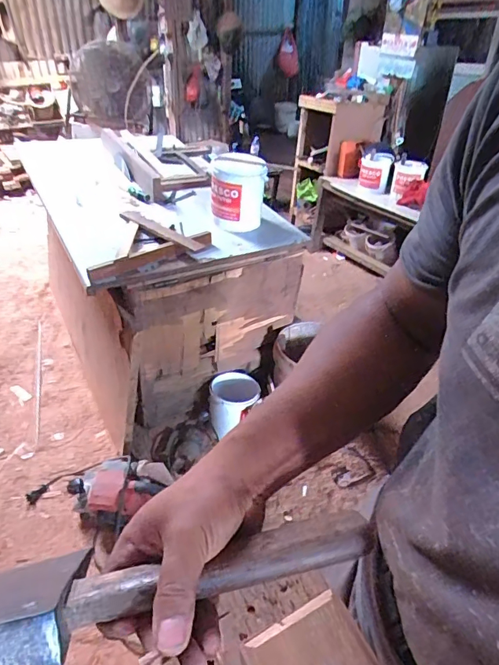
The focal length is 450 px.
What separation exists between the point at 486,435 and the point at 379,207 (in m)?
2.42

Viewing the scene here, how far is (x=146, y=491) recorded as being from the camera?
1335mm

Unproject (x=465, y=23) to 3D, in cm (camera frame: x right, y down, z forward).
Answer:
(108.4, -155.6, 225.6)

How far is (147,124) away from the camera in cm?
237.9

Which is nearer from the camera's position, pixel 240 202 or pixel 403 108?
pixel 240 202

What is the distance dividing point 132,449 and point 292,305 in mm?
748

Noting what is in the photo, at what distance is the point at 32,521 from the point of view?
1385 mm

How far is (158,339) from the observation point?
4.360ft

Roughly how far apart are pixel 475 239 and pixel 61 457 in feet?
5.29

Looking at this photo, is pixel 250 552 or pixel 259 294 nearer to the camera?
pixel 250 552

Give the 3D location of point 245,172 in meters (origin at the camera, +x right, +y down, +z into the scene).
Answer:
(-0.011, -0.467, 1.303)

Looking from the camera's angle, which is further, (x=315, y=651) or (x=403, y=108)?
(x=403, y=108)

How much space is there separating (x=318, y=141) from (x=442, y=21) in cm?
79.0

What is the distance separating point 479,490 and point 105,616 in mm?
239

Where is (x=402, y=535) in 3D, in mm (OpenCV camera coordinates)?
(105, 140, 309)

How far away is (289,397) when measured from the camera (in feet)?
1.32

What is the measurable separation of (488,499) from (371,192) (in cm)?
242.9

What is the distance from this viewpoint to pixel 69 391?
1.83m

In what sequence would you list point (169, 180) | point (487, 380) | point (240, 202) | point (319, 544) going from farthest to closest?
point (169, 180)
point (240, 202)
point (319, 544)
point (487, 380)

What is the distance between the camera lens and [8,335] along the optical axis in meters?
1.98

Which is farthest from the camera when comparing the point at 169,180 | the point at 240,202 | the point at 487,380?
the point at 169,180

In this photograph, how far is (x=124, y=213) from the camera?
1.41m

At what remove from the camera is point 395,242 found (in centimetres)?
247.8
